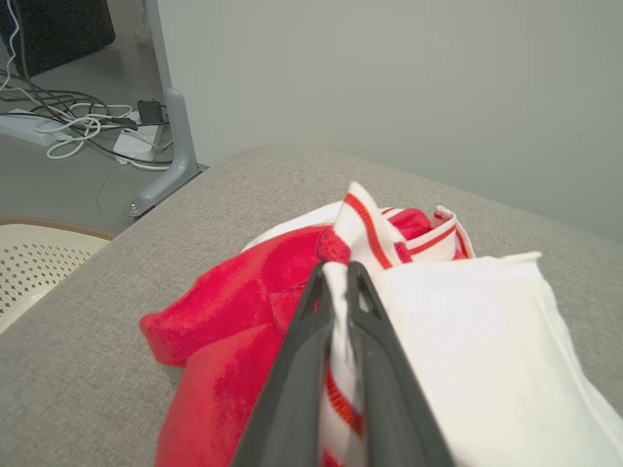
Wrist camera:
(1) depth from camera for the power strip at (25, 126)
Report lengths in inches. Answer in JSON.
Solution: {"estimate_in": 36.3}
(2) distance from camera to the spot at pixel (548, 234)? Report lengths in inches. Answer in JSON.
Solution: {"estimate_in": 10.2}
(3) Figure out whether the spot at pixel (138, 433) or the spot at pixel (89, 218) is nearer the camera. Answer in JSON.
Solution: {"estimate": "spot at pixel (138, 433)"}
